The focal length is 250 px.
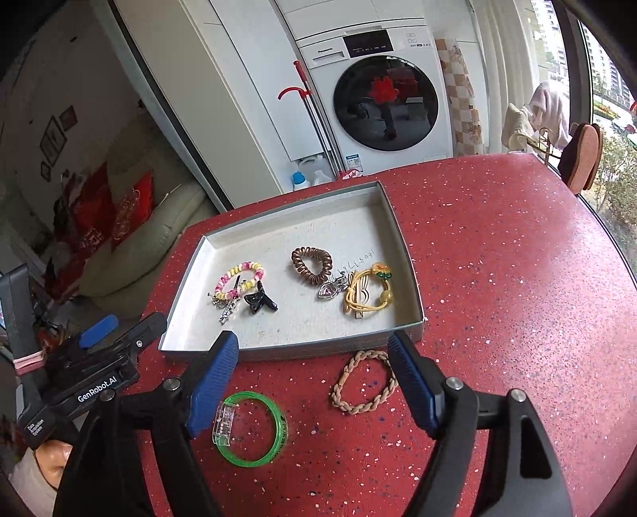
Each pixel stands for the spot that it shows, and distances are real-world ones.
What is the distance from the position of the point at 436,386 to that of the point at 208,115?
3.382 feet

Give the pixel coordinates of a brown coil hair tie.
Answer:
(309, 263)

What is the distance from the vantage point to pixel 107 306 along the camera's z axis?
1.08 meters

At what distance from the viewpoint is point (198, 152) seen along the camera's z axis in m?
0.88

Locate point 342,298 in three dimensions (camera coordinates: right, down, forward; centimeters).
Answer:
(3.0, 2.7, 24.4)

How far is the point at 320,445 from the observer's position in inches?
6.41

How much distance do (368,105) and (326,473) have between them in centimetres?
121.4

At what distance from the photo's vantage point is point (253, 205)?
1.488 feet

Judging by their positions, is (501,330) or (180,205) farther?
(180,205)

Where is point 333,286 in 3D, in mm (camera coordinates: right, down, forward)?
(22, 15, 251)

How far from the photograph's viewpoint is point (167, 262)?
456 mm

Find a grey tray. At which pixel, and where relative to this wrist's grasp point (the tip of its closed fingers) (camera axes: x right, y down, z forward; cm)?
[402,246], offset (8.6, -6.1, 9.5)

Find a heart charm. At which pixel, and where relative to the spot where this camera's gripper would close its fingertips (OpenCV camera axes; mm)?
[329, 292], offset (16, -15, 120)

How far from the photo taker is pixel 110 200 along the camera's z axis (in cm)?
130.4

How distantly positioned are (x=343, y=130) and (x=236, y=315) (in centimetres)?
105.8

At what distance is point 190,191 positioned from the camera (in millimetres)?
986

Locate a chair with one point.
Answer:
(581, 155)

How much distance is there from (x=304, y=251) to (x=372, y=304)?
0.11 m

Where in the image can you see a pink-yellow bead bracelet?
[239,281]

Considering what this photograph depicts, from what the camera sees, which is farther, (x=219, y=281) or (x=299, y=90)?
(x=299, y=90)

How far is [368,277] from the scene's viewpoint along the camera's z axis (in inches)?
9.77

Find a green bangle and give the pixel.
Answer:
(251, 432)

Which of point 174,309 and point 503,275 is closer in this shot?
point 503,275
